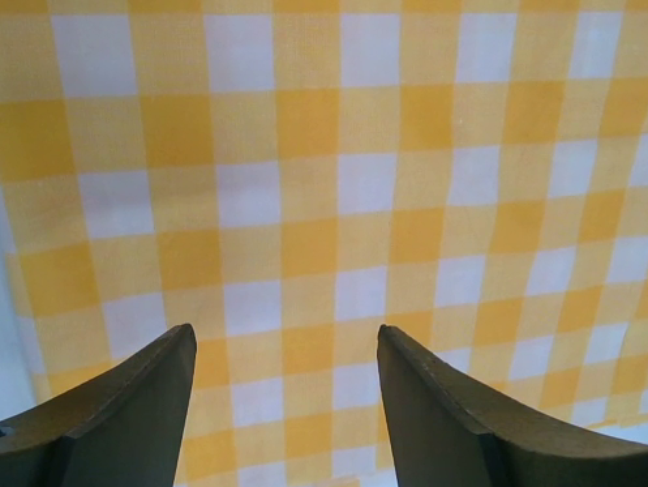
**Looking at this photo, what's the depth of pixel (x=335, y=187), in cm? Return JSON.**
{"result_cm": 21.4}

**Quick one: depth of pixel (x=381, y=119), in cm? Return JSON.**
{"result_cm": 21.1}

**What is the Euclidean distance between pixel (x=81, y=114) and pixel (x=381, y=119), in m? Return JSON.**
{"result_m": 0.113}

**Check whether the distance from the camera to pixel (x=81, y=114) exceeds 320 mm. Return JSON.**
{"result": false}

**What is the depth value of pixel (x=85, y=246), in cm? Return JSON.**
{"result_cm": 19.1}

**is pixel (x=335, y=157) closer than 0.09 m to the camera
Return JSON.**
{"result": false}

